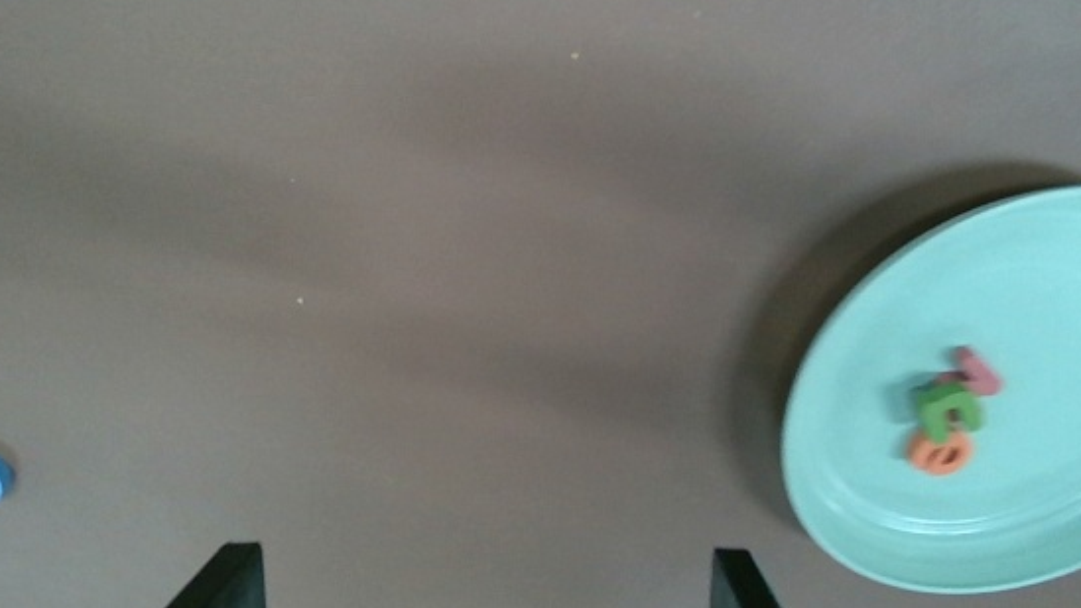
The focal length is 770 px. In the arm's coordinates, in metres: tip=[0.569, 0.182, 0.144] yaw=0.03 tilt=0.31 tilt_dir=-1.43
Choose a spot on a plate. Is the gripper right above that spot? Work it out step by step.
Plate: at (1072, 483)
Going straight down, the gripper lands at: (498, 281)
Error right in the image ≈ 0.261 m
Error up in the image ≈ -0.108 m
Image right, in the arm's axes = (cos(yaw), sin(yaw)) = (cos(0.03), sin(0.03)) = (1.000, 0.030)
Image up, in the arm's axes = (-sin(yaw), cos(yaw)) = (-0.030, 1.000)
Move = error right * image right + error up * image up = 0.261 * (1.000, 0.030) + (-0.108) * (-0.030, 1.000) = (0.264, -0.100) m
New position = tip + move = (0.569, 0.182) + (0.264, -0.100) = (0.833, 0.082) m
Length of the move = sqrt(0.264^2 + (-0.100)^2) = 0.282 m
Lined up (within 0.02 m)? 0.282 >= 0.02, so no
